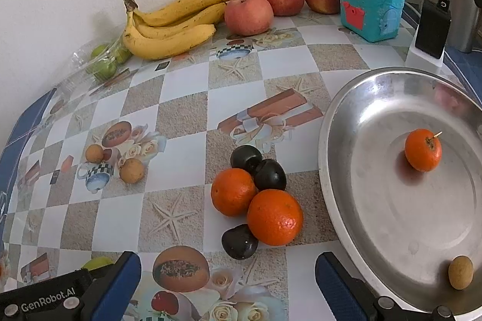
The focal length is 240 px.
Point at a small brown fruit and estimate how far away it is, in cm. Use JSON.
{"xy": [132, 169], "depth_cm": 22.5}
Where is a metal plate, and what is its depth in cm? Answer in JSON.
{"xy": [402, 223], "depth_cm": 14.8}
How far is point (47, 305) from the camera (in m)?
0.084
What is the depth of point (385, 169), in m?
0.170
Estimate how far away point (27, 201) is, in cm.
31.0
